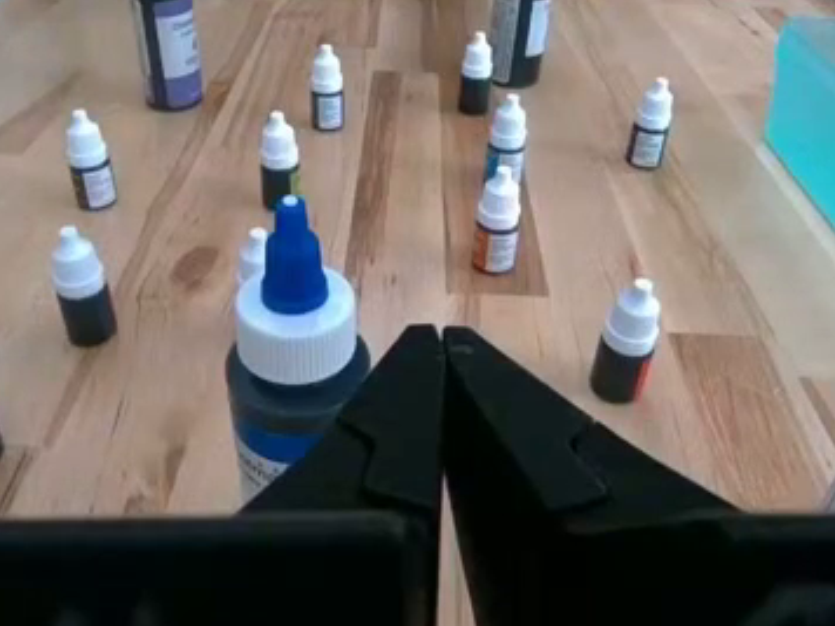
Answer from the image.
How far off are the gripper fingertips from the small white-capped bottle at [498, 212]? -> About 21.5 centimeters straight-line.
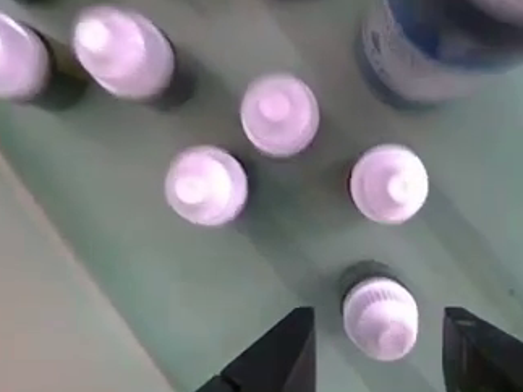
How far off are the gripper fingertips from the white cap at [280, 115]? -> About 5.2 centimeters straight-line.
